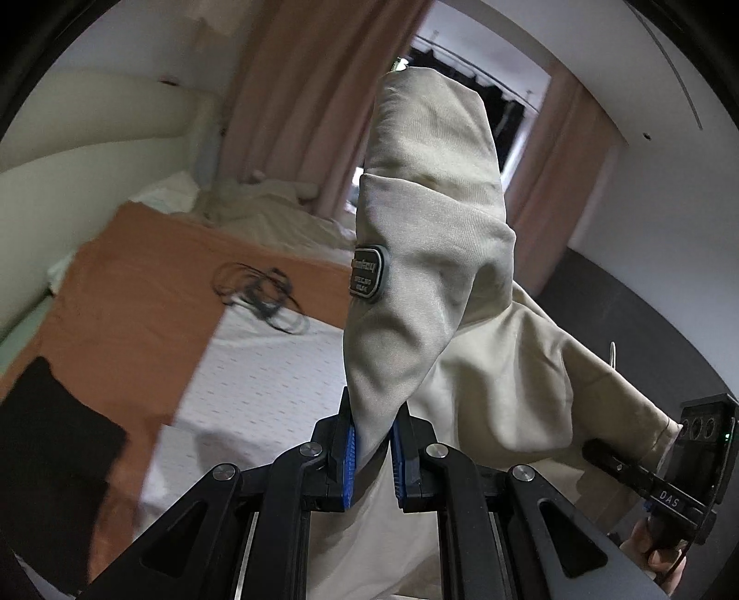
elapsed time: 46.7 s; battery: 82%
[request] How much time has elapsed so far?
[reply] 46.7 seconds have elapsed.
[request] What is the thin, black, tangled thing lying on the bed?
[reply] A coiled cable
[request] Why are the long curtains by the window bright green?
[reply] The long curtains by the window aren't green; they are a dusty pink.
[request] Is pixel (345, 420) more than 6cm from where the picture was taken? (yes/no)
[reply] Yes
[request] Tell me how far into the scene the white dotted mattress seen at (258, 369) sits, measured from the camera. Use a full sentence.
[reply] The estimated depth of the white dotted mattress seen at (258, 369) from the camera is 59.4cm.
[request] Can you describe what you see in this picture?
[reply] A gripper is holding up a beige garment in a bedroom, with a bed, curtains and a second, hand-held gripper also in view.
